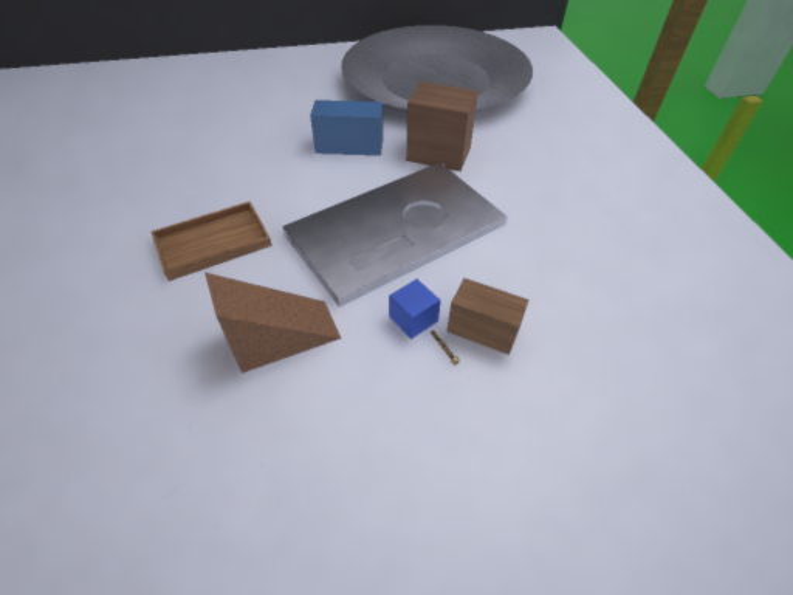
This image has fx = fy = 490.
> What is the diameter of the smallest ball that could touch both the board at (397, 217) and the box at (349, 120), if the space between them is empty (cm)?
5.5 centimeters
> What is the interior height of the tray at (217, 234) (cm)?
0.8 centimeters
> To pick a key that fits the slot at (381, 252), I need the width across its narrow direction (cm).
1.6 centimeters
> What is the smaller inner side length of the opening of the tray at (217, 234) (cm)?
5.2 centimeters
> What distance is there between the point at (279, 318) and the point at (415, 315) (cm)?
9.6 centimeters
